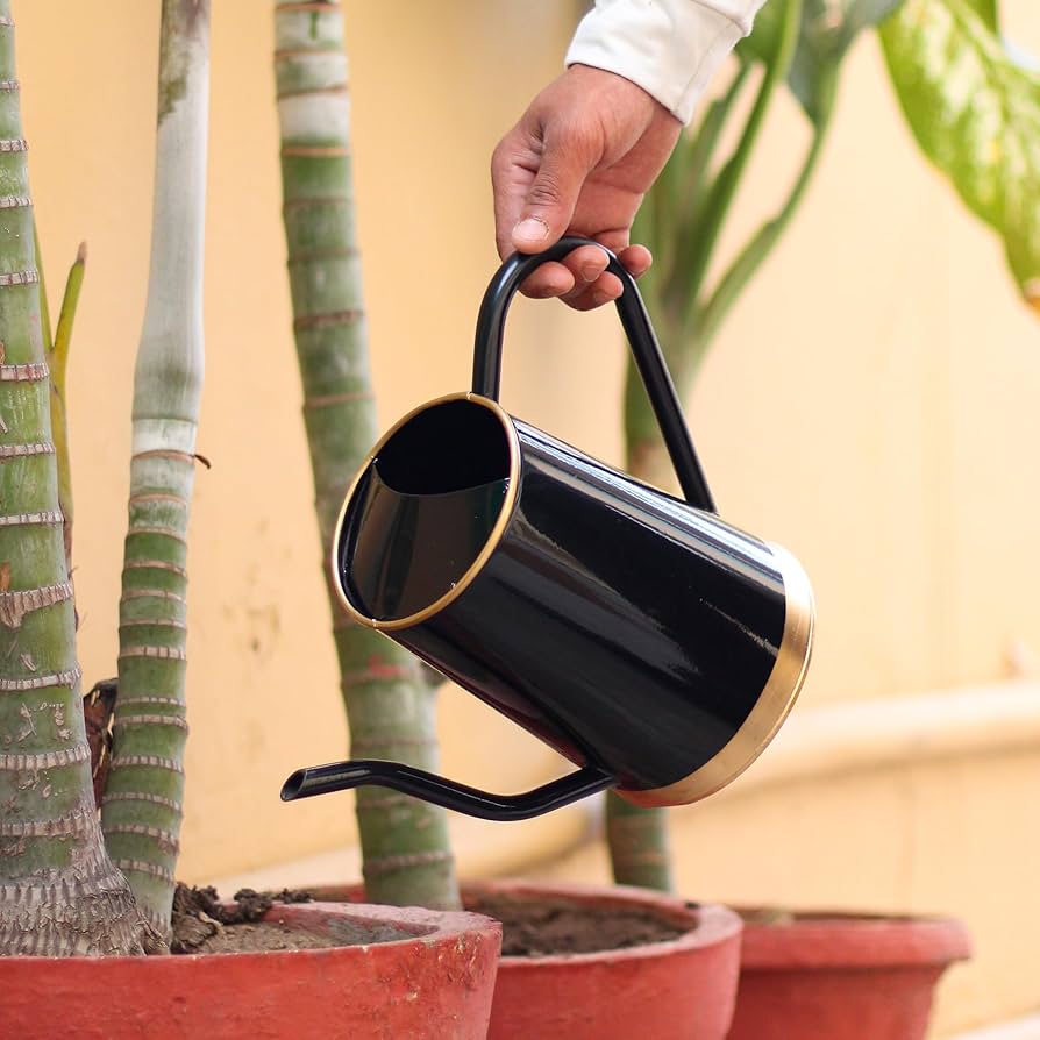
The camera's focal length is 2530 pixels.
i need the depth for the black watering can at pixel [570, 591]
In centimetres, please. 106.0cm
Calculate the distance from the black watering can at pixel [570, 591] to the spot at pixel [655, 593]. In centimetres, please. 4.2cm
What's the distance from my viewpoint to the spot at pixel [380, 699]? In centimetres, please. 136.8cm
I'd like the distance from the camera to the spot at pixel [655, 593]. In centimetres, please. 107.9cm
From this vantage point, how far off is the spot at pixel [52, 741]? In centimetres, please. 108.2cm
Camera distance of the spot at pixel [6, 296]? In centimetres, please. 110.0cm
